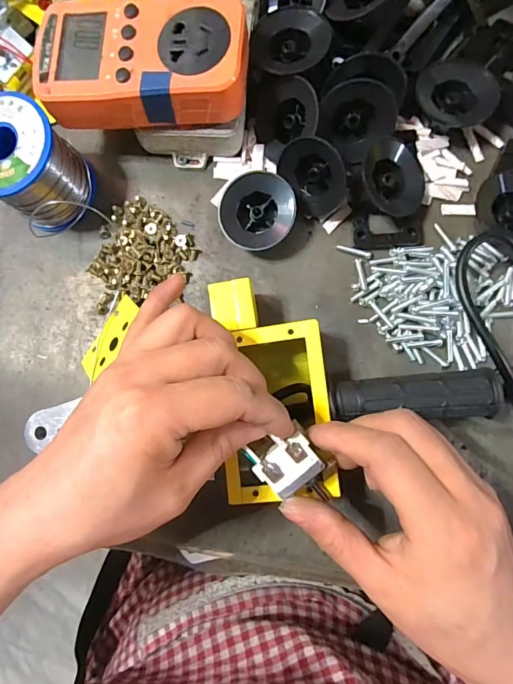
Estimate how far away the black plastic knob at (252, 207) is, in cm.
26.5
